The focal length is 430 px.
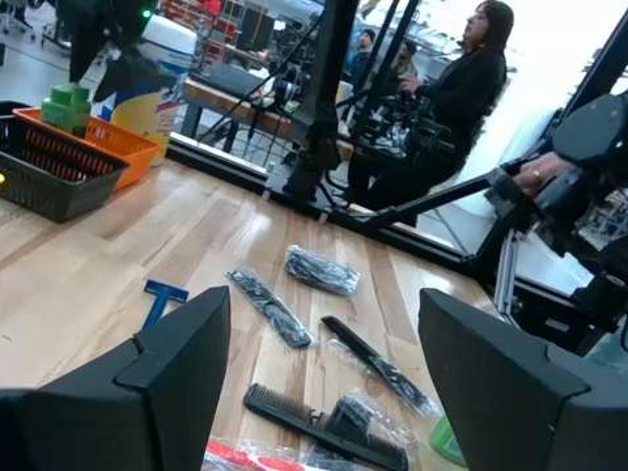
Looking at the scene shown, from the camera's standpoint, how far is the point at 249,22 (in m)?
2.89

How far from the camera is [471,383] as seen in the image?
8.2 centimetres

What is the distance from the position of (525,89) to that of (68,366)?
14.268 ft

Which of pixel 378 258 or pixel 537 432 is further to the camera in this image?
pixel 378 258

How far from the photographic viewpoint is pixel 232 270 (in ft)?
1.58

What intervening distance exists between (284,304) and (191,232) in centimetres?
16.2

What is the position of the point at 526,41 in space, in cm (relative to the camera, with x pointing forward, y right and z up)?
(375.2, 181.7, 166.6)

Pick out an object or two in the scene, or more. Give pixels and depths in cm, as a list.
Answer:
- combs (272, 308): 43.6 cm
- razor (165, 300): 37.2 cm

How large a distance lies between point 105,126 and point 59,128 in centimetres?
8.1

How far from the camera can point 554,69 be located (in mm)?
3791

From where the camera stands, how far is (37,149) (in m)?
0.50

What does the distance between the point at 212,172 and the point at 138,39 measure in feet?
0.93

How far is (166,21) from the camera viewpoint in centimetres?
58.7

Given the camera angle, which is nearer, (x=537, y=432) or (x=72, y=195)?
(x=537, y=432)

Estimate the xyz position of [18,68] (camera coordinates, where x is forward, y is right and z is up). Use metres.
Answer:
(3.557, -2.602, 1.473)

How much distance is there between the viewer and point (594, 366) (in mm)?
69

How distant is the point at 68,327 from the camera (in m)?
0.31

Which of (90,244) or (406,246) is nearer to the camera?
(90,244)
